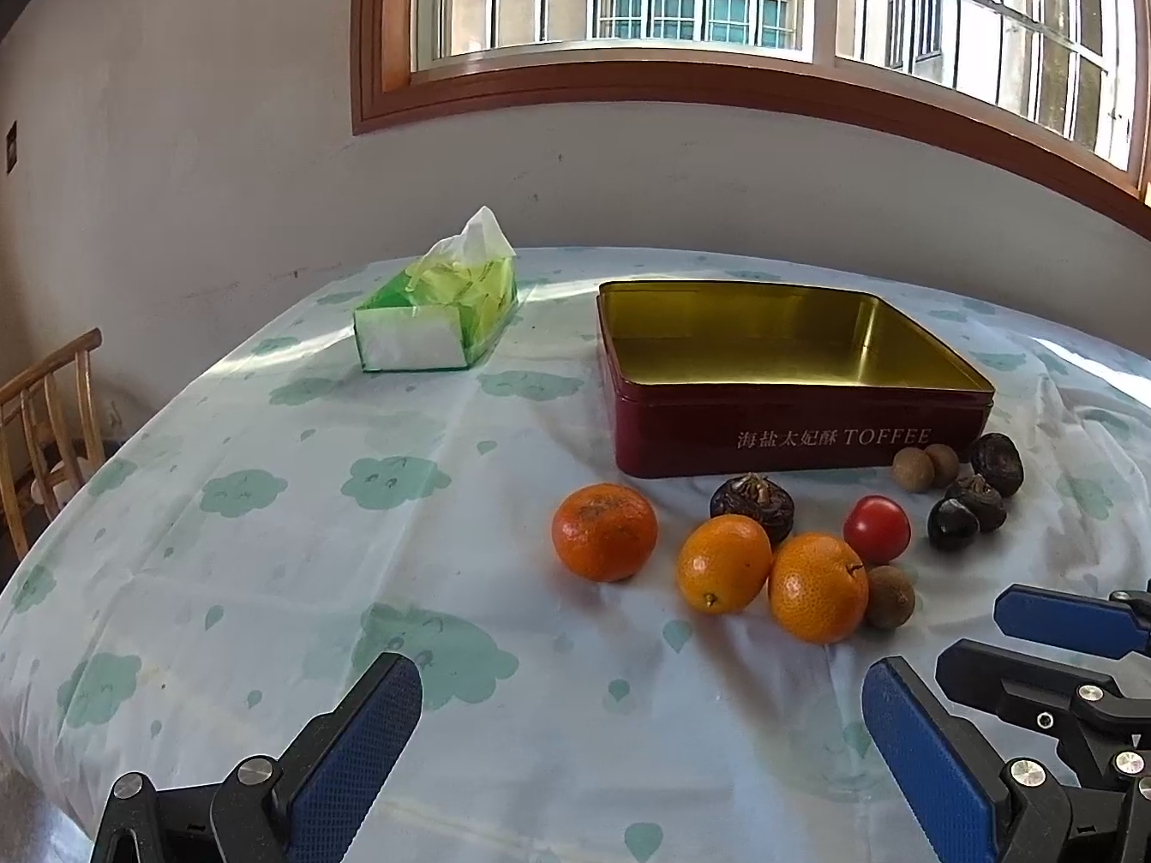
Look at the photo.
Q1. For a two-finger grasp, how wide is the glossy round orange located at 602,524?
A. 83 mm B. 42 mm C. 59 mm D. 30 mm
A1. B. 42 mm

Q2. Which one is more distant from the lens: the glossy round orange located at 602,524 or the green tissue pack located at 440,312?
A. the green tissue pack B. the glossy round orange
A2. A. the green tissue pack

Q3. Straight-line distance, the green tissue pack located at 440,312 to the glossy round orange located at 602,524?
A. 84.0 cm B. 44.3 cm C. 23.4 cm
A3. C. 23.4 cm

